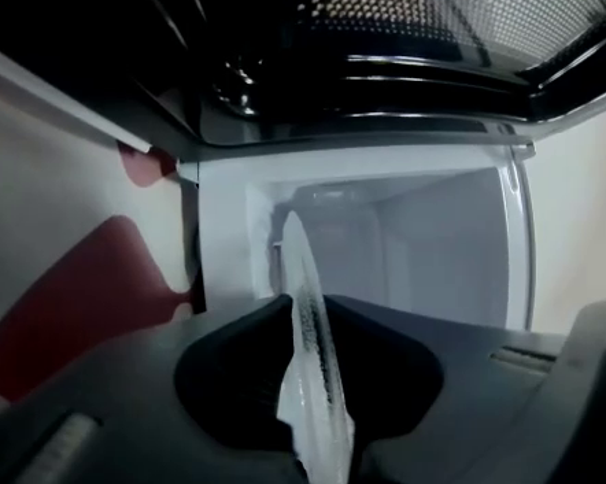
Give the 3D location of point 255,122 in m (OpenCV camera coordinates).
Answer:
(-0.018, -0.043, 0.066)

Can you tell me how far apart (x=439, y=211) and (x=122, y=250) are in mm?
274

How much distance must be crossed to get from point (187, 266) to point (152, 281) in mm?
31

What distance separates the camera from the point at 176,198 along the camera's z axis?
118mm

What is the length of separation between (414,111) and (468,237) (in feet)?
0.545

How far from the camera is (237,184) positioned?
0.380ft

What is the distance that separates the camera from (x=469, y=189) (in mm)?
152

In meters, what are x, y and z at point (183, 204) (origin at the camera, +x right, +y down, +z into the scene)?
(-0.079, -0.022, 0.124)

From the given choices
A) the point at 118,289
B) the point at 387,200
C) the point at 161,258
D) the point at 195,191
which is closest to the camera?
the point at 118,289

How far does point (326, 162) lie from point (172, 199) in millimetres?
98

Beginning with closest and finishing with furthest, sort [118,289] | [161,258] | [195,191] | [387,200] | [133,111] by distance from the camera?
[133,111], [118,289], [161,258], [195,191], [387,200]

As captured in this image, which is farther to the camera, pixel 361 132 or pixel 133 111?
pixel 361 132

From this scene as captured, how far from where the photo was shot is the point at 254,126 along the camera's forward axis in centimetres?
6.9

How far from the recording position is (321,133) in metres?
0.079

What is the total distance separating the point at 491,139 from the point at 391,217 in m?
0.254

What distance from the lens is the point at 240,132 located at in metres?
0.073

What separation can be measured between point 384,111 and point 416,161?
62 millimetres

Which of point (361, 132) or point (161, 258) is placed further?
point (161, 258)

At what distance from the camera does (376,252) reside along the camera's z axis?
1.300ft

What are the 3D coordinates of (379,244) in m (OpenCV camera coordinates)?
(0.147, 0.008, 0.393)

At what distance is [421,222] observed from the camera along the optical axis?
0.261 metres

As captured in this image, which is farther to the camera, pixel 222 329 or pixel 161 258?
pixel 161 258

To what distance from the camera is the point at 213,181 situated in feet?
0.376
